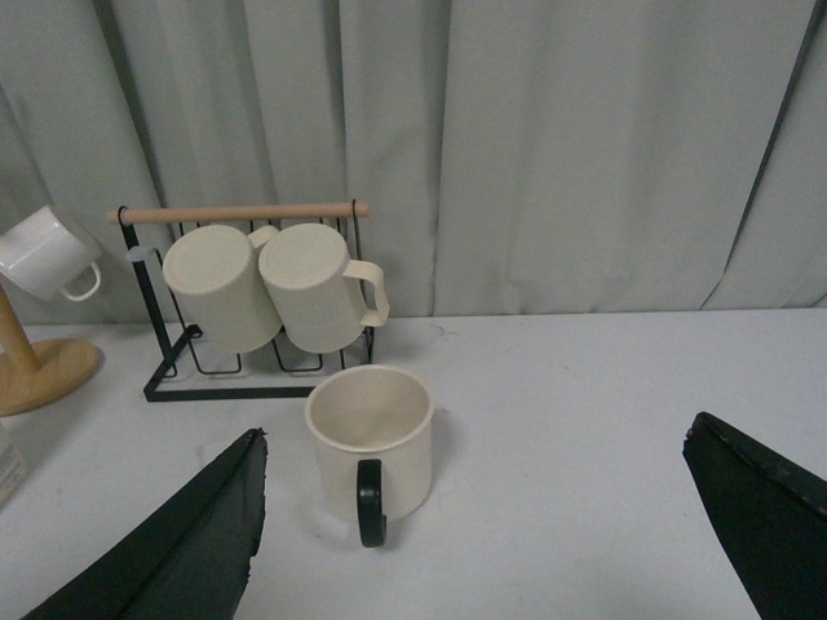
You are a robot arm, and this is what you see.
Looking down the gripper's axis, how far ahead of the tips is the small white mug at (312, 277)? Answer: roughly 11.6 inches
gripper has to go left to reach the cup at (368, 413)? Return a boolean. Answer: true
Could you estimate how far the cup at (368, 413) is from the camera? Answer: roughly 17.0 inches
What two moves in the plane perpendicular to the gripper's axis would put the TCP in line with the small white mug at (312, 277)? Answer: left by 3.6 inches, down by 4.3 inches
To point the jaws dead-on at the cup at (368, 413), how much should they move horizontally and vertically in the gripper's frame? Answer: left by 1.8 inches, down by 8.6 inches
